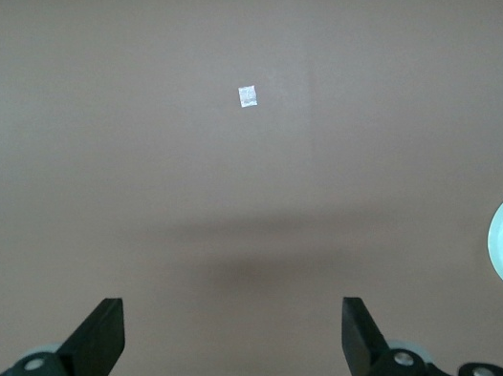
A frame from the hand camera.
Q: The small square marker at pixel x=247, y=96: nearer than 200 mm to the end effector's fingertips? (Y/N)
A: N
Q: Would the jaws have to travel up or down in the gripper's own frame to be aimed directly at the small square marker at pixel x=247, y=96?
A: up
